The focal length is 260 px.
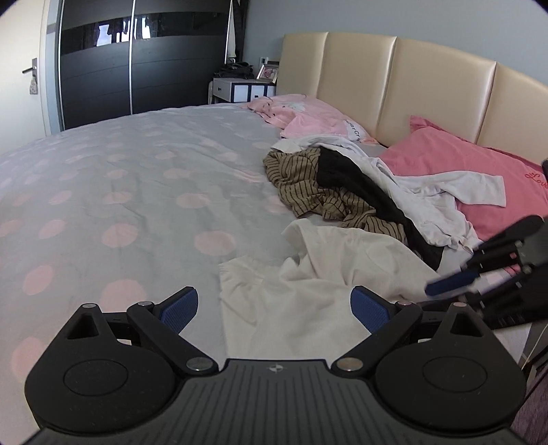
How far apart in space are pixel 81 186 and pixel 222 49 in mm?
2187

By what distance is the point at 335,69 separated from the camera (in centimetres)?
117.4

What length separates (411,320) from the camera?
7.9 cm

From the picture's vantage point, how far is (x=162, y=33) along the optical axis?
5.362 ft

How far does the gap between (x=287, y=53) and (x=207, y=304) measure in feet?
5.712

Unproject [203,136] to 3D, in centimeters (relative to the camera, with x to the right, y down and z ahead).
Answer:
(-27.3, -35.3, 90.1)

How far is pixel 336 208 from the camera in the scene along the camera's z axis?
0.516 m

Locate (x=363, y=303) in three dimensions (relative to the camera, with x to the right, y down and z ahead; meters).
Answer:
(0.047, 0.039, 0.128)

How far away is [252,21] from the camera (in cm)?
185.9

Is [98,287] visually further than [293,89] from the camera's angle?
No

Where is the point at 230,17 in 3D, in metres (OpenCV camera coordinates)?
(-0.436, -2.064, 1.820)

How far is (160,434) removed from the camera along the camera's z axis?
0.035m

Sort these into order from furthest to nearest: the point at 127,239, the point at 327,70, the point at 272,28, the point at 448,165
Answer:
the point at 272,28, the point at 327,70, the point at 448,165, the point at 127,239

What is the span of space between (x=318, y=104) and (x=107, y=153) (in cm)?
103.7

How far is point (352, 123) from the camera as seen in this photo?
1.083 m

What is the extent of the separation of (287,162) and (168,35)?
2.183 m

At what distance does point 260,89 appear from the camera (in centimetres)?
169.5

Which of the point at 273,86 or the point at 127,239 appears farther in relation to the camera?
the point at 273,86

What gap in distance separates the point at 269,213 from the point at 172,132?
0.681m

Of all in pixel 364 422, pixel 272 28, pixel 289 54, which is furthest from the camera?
pixel 272 28

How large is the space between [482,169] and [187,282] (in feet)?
2.617

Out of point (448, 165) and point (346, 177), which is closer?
point (346, 177)

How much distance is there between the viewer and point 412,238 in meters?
0.457
